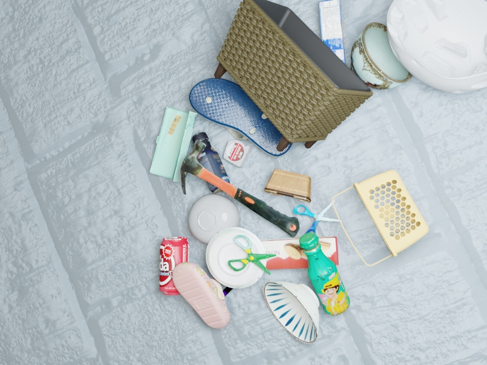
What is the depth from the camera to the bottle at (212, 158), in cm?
120.1
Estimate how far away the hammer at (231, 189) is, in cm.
115.3
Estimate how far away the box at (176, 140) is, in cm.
121.4
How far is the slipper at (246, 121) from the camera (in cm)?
118.8
